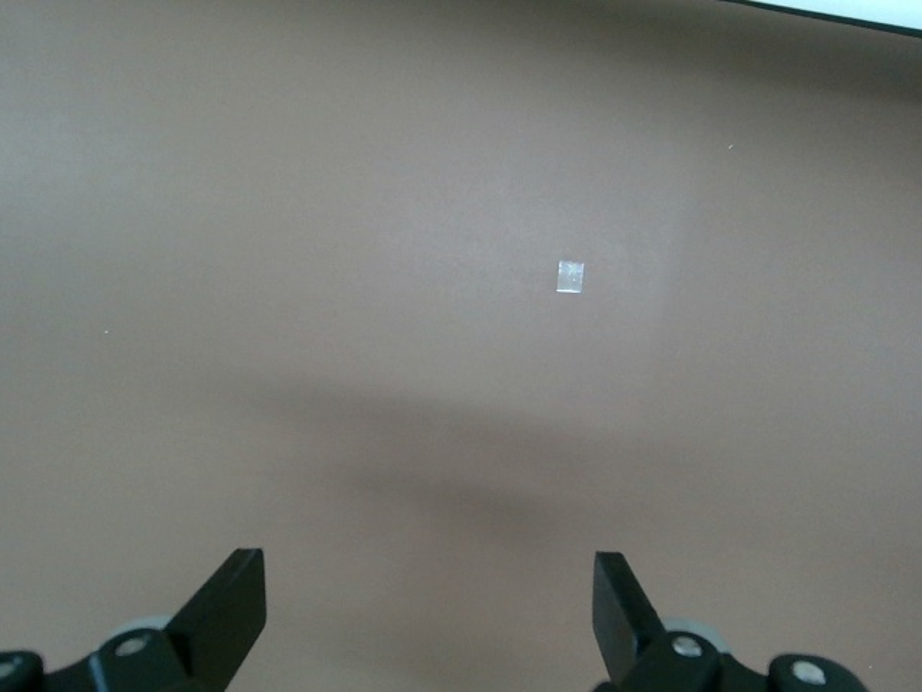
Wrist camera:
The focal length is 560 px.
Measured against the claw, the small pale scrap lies right.
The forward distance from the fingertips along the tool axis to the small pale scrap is 0.389 m.
